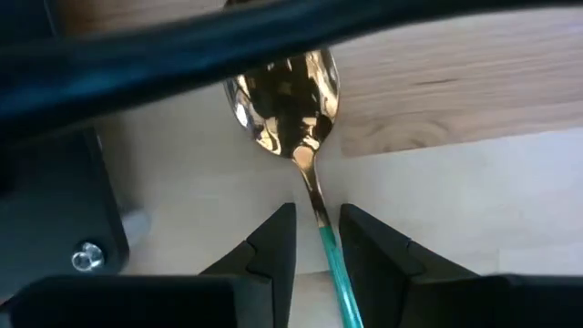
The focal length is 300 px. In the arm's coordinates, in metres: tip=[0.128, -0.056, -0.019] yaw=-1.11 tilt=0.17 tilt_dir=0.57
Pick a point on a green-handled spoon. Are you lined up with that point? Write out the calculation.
Green-handled spoon: pixel (282, 96)
Where the gripper would land: (320, 215)
Offset right in the picture ≈ -0.014 m
Offset up in the picture ≈ 0.045 m
Picture right, in the arm's axes = (cos(yaw), sin(yaw)) = (cos(-1.11), sin(-1.11)) = (0.445, -0.896)
Picture up, in the arm's axes = (-sin(yaw), cos(yaw)) = (0.896, 0.445)
Move = offset right · picture right + offset up · picture up = -0.014 · (0.445, -0.896) + 0.045 · (0.896, 0.445) = (0.034, 0.033) m
Goal = tip + move = (0.128, -0.056) + (0.034, 0.033) = (0.162, -0.023) m
Length of the move = √(0.034² + 0.033²) = 0.047 m
Lined up (within 0.02 m)? 0.047 ≥ 0.02, so no
